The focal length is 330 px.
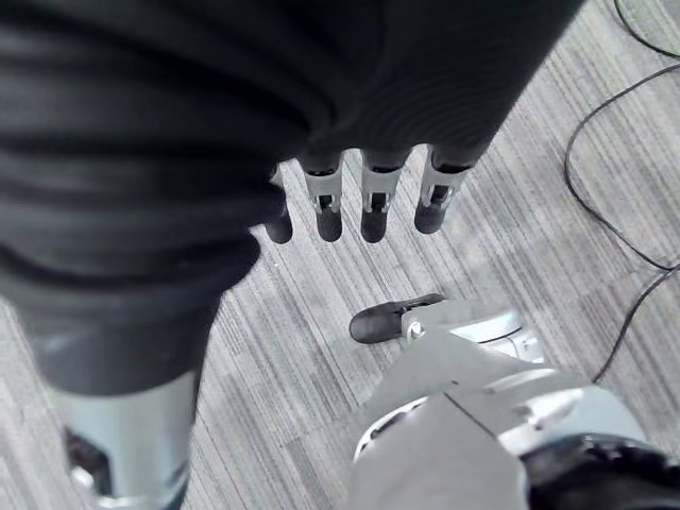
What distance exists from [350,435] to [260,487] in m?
0.210

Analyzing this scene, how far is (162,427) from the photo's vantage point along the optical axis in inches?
3.18

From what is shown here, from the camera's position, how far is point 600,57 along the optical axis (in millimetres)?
533

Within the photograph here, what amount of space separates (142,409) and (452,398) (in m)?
0.154

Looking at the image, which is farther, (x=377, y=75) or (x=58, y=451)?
(x=58, y=451)

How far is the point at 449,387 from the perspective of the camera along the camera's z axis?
0.196 meters

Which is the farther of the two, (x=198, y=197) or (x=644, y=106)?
(x=644, y=106)

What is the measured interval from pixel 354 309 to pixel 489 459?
0.469 metres

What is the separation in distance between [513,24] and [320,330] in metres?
0.577

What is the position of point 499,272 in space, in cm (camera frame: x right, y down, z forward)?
(30.0, 0.3, 57.2)

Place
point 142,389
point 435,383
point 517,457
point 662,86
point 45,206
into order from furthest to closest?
point 662,86
point 435,383
point 517,457
point 142,389
point 45,206

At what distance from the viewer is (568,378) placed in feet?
0.498

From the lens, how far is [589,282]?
0.554 m

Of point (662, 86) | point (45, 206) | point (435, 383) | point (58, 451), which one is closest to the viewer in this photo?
point (45, 206)

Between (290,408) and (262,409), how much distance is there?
54 mm

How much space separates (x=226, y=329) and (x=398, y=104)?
2.033 ft

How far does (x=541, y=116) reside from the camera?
21.71 inches

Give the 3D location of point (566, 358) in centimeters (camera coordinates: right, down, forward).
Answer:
(41.0, 14.9, 56.7)

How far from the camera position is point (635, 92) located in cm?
53.6

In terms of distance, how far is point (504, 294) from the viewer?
573 millimetres

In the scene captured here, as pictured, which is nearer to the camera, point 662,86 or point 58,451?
point 662,86

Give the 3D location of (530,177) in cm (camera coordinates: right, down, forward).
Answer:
(34.3, -15.3, 55.8)

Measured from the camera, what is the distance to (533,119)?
1.815 feet
